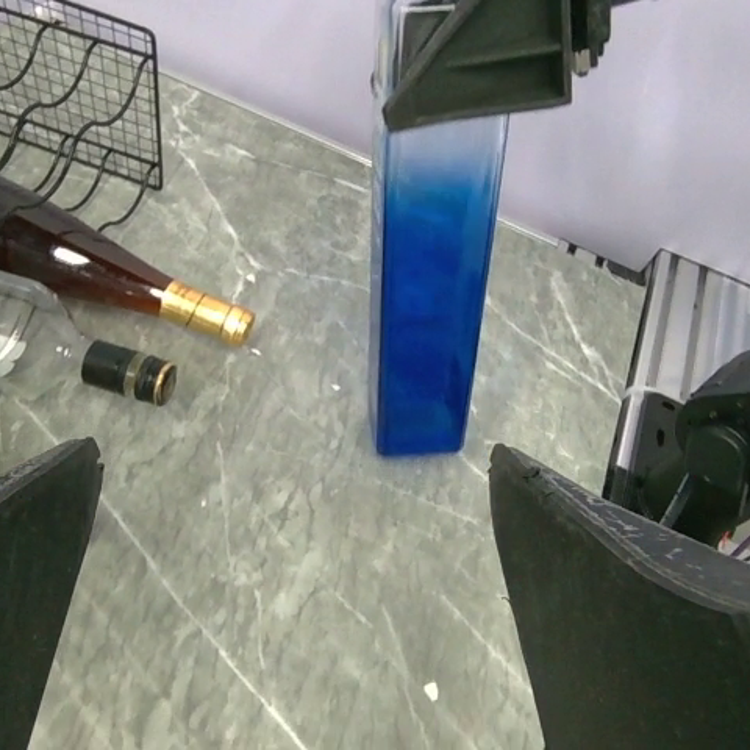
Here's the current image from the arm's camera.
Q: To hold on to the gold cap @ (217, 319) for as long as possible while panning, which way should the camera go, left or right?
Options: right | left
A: left
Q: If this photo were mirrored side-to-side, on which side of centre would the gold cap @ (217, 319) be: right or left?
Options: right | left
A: right
